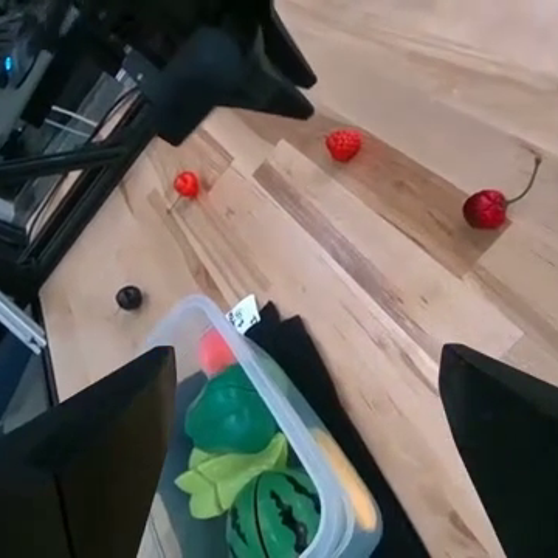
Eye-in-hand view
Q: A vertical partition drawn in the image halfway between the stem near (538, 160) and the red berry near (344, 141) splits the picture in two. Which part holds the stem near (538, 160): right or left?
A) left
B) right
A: B
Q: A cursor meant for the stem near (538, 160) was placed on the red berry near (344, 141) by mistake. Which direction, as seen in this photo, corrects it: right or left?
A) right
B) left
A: A
